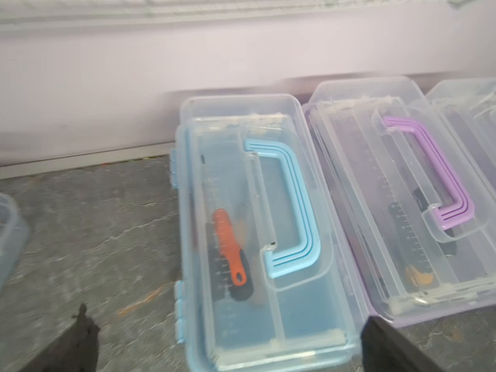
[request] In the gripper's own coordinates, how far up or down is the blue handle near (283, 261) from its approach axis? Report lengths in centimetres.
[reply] Down: 7.2 cm.
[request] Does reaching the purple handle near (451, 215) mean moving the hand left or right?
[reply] Right.
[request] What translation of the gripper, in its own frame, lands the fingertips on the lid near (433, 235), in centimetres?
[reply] Right: 20.2 cm, down: 7.2 cm, forward: 14.5 cm.
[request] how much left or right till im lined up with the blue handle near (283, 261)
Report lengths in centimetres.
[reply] Right: 5.2 cm.
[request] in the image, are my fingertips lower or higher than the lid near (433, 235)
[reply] Lower.
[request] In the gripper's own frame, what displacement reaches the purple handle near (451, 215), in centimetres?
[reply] Right: 22.7 cm, down: 6.0 cm, forward: 16.1 cm.
